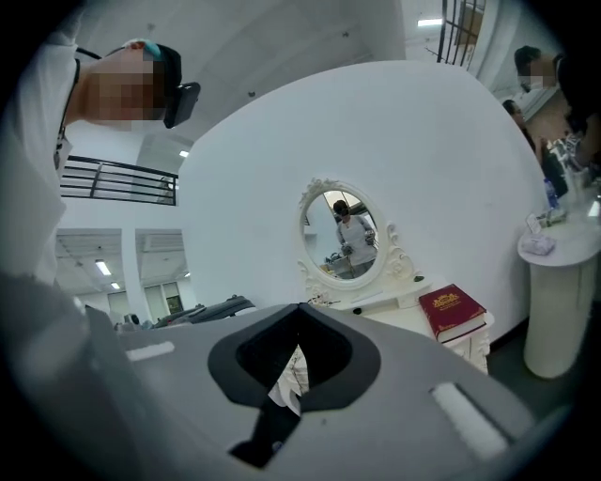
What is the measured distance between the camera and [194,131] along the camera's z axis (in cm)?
352.5

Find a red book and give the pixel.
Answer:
(453, 313)

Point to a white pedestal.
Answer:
(559, 301)

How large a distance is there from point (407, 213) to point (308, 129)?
3.139 feet

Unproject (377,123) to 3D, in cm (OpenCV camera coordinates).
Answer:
(53.4, -75.8, 75.2)

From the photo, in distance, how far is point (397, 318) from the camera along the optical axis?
1.752ft

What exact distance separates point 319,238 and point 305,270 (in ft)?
0.839

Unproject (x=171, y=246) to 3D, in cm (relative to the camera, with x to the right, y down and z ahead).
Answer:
(-316.4, 29.6, 280.9)

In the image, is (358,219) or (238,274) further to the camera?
(238,274)

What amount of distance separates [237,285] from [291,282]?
27.92 inches

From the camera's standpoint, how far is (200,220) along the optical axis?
5.893ft

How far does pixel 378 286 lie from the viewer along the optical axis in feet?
2.435

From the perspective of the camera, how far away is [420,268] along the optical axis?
0.666 m

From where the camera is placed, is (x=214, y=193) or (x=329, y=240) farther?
(x=214, y=193)

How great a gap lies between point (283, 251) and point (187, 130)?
5473 millimetres

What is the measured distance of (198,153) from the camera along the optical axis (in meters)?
1.920

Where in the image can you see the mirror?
(345,235)

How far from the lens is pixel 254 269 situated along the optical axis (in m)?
1.272

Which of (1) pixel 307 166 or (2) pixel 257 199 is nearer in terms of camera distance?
(1) pixel 307 166

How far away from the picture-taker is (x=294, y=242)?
1072mm
